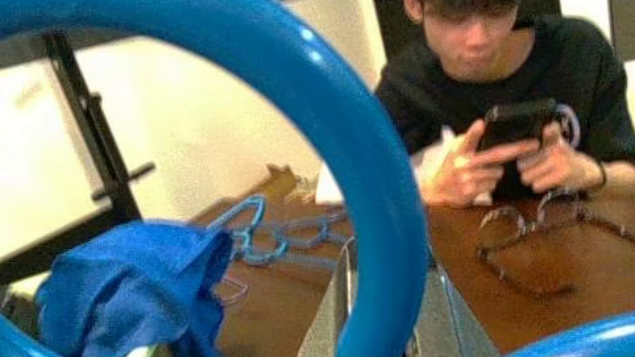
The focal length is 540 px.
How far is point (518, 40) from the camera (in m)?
0.760
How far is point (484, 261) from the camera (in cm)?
56.1
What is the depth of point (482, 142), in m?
0.612
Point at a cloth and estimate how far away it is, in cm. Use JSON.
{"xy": [131, 290], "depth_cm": 41.1}
